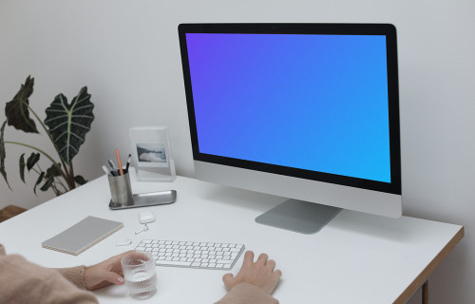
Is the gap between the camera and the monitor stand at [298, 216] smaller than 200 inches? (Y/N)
Y
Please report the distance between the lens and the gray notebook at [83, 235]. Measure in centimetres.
Looks like 246.1 centimetres.
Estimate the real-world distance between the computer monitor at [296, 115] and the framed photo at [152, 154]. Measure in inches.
Approximately 26.3 inches.
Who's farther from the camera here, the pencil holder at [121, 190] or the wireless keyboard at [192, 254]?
The pencil holder, it's more distant.
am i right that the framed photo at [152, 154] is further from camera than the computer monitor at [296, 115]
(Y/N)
Y
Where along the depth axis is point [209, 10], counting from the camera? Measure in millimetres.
Roughly 2639 millimetres.
